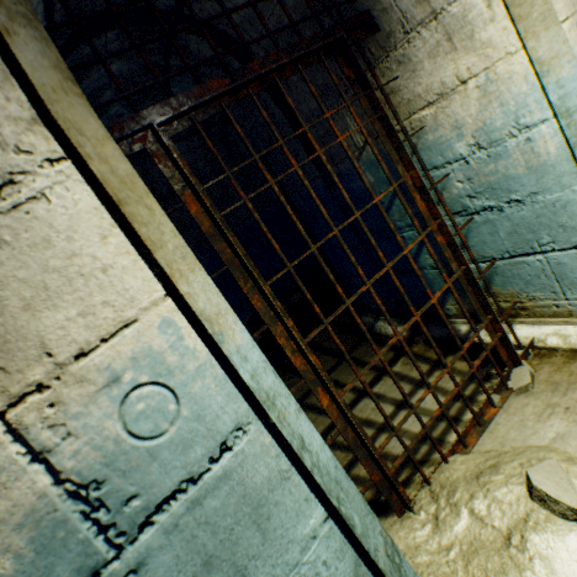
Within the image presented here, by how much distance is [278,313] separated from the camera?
5.38 ft

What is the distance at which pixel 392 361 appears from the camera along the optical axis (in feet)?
10.8

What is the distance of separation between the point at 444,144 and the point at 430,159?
0.13 meters

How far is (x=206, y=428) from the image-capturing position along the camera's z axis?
842 mm

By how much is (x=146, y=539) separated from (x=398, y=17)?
2.34 m

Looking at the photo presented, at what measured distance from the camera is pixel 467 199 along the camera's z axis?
2289mm

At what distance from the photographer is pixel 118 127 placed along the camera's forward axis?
1428mm

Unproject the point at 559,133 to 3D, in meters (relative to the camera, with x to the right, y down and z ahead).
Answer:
(1.21, -0.70, 1.77)

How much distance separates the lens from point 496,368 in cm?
224

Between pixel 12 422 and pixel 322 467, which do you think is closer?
pixel 12 422

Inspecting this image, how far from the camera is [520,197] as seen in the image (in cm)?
206

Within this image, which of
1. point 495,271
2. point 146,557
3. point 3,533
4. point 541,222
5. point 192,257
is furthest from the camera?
point 495,271

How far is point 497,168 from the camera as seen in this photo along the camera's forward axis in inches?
80.9

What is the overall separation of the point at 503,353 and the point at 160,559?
2.17 m

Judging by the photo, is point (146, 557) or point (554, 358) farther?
point (554, 358)

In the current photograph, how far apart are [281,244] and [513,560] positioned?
5.46 m

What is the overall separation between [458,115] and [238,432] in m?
1.95

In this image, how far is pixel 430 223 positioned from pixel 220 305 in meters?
1.57

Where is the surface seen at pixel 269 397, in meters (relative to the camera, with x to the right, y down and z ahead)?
(-0.05, 0.26, 0.94)

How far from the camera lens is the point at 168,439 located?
2.64 ft

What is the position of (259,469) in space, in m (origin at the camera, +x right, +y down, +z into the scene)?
(-0.07, 0.40, 0.89)

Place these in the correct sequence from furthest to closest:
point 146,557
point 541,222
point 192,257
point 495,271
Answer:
point 495,271
point 541,222
point 192,257
point 146,557

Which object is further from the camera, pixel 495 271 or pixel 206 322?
pixel 495 271
